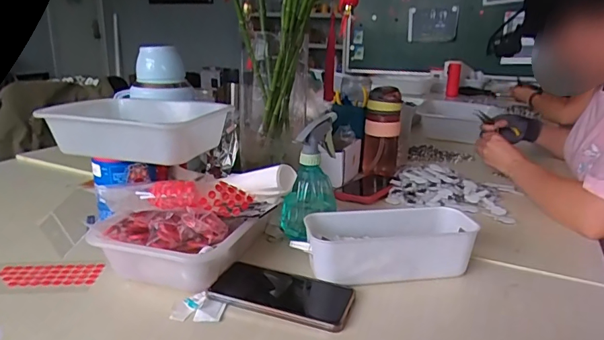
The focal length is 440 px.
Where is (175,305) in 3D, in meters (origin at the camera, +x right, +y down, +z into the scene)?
(-0.144, 0.155, 0.507)

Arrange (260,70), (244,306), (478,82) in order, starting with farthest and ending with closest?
(478,82) → (260,70) → (244,306)

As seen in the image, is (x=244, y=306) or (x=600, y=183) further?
(x=600, y=183)

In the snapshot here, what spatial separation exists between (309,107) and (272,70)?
271mm

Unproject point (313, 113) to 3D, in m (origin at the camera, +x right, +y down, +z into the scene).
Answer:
(0.027, -0.128, 1.010)

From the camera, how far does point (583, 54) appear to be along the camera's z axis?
2.591 feet

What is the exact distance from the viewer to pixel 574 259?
2.081 ft

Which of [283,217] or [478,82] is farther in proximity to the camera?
[478,82]

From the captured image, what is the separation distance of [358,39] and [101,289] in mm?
2586

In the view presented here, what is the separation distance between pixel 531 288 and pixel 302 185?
12.97 inches

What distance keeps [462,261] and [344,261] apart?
153 millimetres

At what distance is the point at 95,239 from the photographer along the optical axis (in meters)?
0.530

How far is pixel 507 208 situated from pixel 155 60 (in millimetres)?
719

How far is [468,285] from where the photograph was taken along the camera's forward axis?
567 millimetres

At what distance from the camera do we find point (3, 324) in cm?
47.5

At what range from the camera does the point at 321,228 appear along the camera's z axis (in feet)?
1.977

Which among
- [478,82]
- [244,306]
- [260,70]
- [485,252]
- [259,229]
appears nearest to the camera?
[244,306]

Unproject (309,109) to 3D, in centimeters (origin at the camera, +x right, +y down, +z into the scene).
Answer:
(1.8, -13.7, 100.8)

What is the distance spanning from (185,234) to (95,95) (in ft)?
4.766

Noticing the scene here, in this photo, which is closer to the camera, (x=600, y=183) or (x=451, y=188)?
(x=600, y=183)

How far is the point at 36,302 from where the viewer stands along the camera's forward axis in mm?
516

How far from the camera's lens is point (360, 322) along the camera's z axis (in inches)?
19.50

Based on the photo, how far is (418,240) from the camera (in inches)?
21.41
